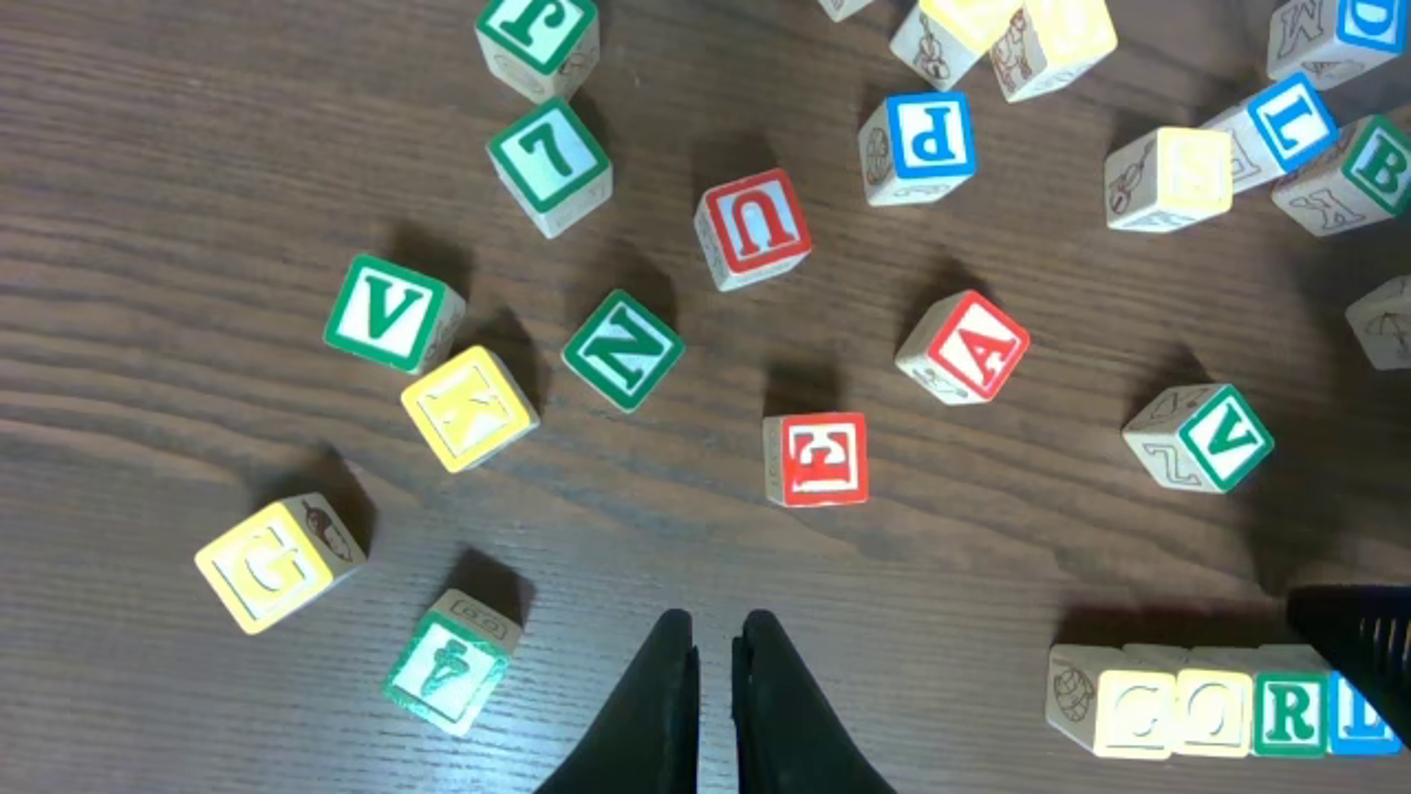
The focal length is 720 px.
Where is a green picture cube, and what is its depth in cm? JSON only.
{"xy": [625, 349], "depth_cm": 23.0}
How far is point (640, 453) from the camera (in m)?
0.260
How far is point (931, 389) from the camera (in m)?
0.269
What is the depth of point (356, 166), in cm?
25.2
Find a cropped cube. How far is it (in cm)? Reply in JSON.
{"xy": [453, 664], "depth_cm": 22.0}
